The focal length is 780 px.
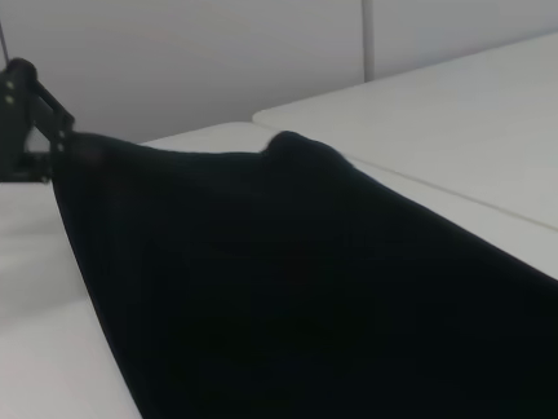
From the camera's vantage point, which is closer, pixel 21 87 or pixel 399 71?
pixel 21 87

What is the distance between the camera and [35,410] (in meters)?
0.384

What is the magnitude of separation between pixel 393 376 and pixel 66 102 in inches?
22.05

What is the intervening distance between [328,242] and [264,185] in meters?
0.109

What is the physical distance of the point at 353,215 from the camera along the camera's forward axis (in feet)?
1.803

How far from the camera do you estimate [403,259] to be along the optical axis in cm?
49.0

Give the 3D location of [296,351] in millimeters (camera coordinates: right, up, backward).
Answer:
(9, -74, -408)

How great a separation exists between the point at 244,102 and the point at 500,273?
0.499 m

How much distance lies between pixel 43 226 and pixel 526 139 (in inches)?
16.35

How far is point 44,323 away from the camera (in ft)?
1.524

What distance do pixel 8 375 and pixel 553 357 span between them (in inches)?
10.99

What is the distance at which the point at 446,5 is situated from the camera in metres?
0.982

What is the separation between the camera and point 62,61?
817mm

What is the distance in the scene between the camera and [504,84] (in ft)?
2.860

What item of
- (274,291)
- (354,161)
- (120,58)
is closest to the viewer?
(274,291)

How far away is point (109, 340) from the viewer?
435 millimetres

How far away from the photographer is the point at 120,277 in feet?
1.622

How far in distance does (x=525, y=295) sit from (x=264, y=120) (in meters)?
0.442

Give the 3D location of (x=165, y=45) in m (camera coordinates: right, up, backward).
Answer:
(-0.123, 0.178, -0.850)

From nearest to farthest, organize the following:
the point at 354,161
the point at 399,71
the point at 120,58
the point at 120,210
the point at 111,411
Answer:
1. the point at 111,411
2. the point at 120,210
3. the point at 354,161
4. the point at 120,58
5. the point at 399,71

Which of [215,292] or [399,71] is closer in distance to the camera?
[215,292]

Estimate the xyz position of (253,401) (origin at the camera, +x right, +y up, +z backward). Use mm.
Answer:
(-12, -91, -371)

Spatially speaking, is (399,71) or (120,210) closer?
(120,210)
